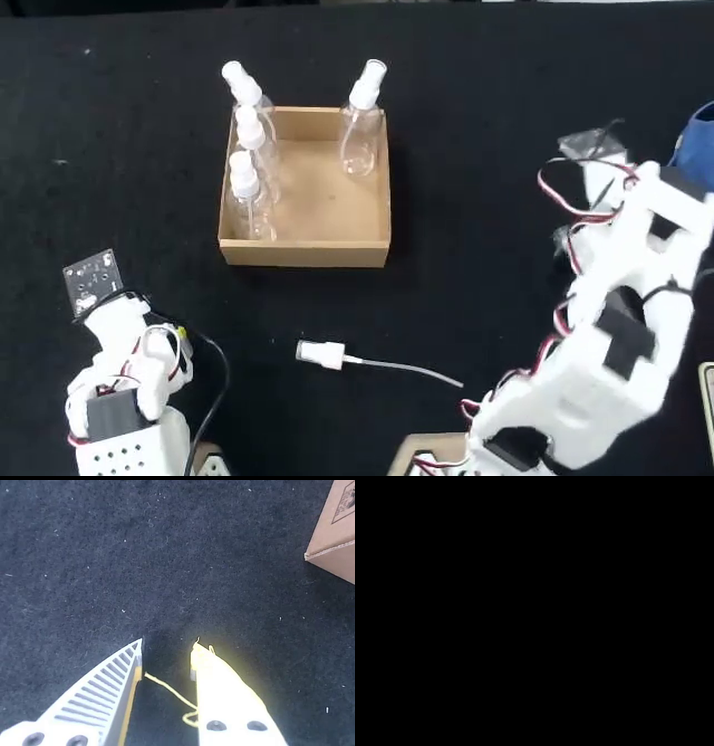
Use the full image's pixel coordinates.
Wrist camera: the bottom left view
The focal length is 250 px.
how far apart the cardboard box at pixel [335, 541] and pixel [182, 520]
I need it in centimetres.
7.8
How far away from the viewer does the cardboard box at pixel [335, 541] sit, in centimetres?
12.1
Guess how far pixel [217, 735] is from the lens. I need it in centimetres.
7.2
Find the distance between pixel [173, 610] and the camera. I need it in centimetres.
13.0
When you look at this picture and think about how far things are from the camera, which would you say is nearer, pixel [68, 581] or pixel [98, 688]?
pixel [98, 688]
Guess how far pixel [187, 522] is from the lens. I need it in centimetres.
14.2
How far back from the lens is pixel [182, 520], in centimetres?
14.2
